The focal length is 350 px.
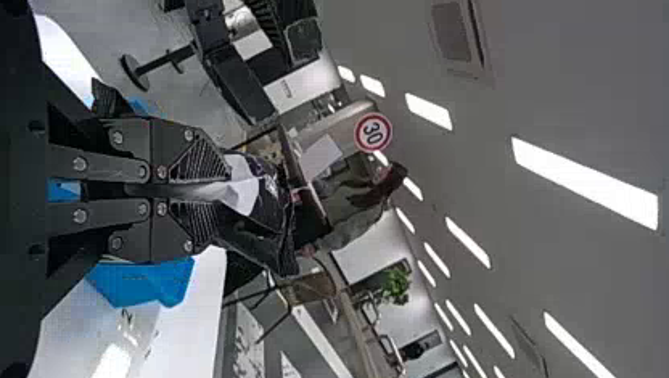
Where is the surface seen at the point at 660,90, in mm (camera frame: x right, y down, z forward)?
(1616, -488, 1697)

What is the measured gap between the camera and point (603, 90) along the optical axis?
198.9 cm

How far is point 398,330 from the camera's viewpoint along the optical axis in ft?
26.525

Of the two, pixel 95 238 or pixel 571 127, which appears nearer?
pixel 95 238

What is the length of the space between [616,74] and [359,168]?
6.155m

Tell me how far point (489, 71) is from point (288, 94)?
5.059m

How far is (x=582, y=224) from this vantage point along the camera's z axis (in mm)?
2706

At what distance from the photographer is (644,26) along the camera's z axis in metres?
1.641

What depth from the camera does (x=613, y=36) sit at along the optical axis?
179.3 cm

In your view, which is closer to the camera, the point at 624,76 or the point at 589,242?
the point at 624,76

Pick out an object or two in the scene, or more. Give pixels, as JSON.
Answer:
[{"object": "white label", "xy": [245, 189]}]

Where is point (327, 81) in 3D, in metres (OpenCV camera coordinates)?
(-0.153, -2.329, 7.534)

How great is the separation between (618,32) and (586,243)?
5.586ft

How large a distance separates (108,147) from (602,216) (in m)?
3.105

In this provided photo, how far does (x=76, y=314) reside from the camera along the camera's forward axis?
1.268 feet

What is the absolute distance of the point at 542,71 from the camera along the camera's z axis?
2.345 metres

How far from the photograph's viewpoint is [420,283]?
27.339ft

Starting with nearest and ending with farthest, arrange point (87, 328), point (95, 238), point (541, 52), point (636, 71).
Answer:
point (95, 238), point (87, 328), point (636, 71), point (541, 52)
